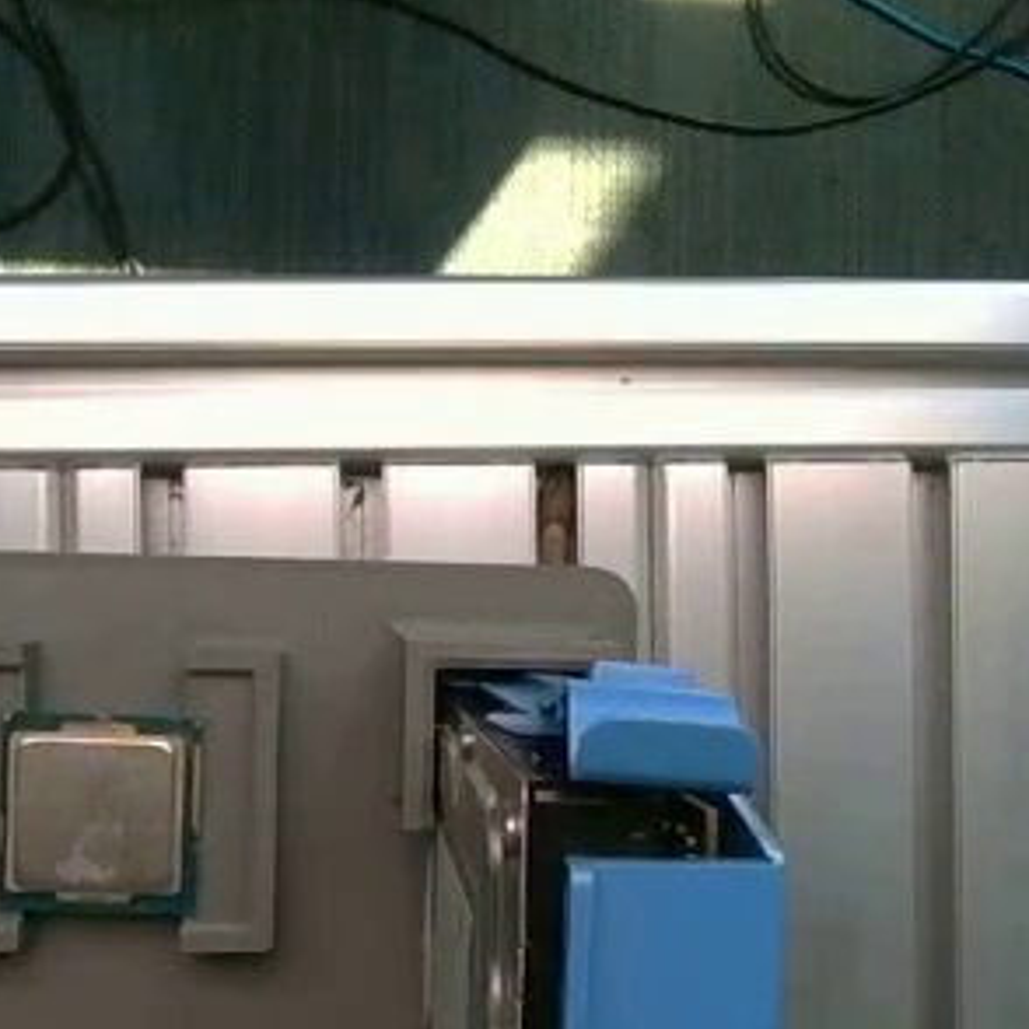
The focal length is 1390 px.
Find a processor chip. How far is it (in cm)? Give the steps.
Location: (99, 789)
Edge pixels: (99, 719), (99, 911)
Size in pixels = 911 - 719 = 192 px
Real size: about 3.6 cm
Depth = focal length * real size / size in pixels = 1390 * 3.6 / 192 = 26.1 cm
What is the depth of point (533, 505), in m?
0.287
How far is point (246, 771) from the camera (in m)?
0.265
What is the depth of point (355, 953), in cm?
27.4
